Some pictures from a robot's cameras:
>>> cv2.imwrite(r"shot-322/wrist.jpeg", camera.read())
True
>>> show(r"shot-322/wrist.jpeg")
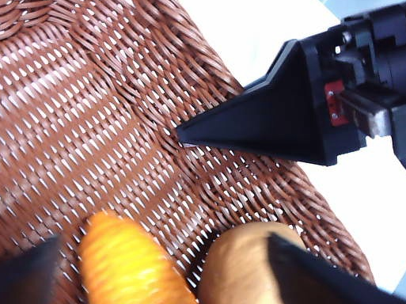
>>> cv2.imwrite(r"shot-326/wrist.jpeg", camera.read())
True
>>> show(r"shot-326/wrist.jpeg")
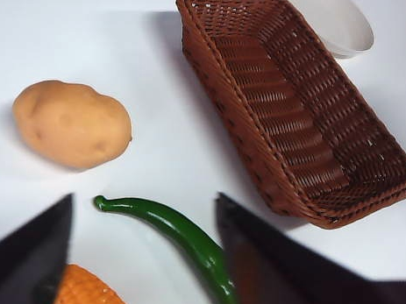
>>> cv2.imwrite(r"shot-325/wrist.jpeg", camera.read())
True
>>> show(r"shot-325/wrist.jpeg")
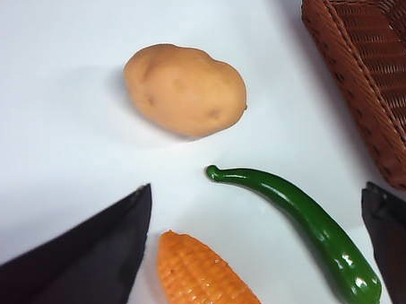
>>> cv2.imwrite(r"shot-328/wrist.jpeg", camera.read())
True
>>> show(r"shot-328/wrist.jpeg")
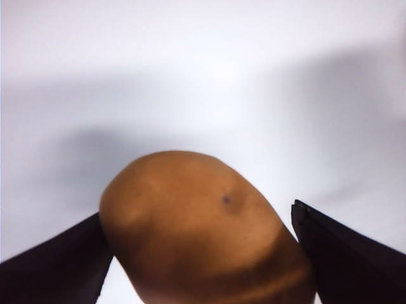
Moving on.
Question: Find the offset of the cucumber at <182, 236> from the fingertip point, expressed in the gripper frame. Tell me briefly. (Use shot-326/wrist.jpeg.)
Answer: About 3.0 centimetres right, 12.0 centimetres down and 15.0 centimetres forward.

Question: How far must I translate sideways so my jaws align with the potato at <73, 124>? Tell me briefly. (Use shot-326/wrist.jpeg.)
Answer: Just about 5.2 centimetres left.

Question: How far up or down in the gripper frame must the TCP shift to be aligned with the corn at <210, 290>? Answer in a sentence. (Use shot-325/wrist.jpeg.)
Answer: I'd say 10.1 centimetres down.

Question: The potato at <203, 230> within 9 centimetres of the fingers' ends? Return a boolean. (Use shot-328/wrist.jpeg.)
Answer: true

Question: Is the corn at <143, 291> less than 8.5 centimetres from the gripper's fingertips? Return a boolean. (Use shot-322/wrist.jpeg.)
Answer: true

